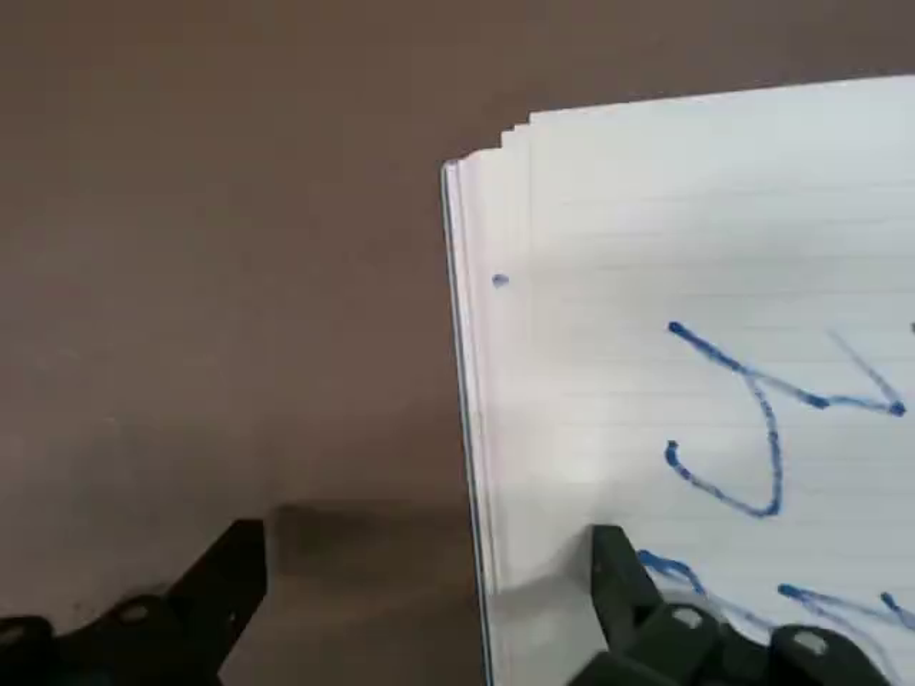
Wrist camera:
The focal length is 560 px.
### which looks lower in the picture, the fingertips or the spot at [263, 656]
In the picture, the spot at [263, 656] appears lower than the fingertips.

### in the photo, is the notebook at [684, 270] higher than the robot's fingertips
Yes.

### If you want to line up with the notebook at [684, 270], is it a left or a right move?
Going by the photo, right.

